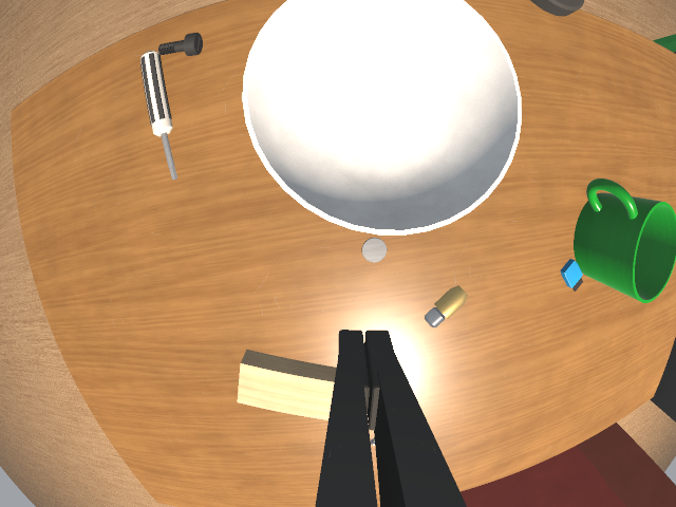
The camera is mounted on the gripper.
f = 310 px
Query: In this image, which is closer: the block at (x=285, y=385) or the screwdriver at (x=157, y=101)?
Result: the screwdriver
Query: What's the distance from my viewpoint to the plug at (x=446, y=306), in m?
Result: 0.232 metres
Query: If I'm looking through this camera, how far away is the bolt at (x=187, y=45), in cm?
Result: 17.5 centimetres
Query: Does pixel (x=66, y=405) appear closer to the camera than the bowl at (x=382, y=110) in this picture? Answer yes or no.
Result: no
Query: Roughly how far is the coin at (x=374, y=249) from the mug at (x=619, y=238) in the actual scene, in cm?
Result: 21.1 centimetres
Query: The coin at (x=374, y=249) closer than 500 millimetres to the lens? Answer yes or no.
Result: yes
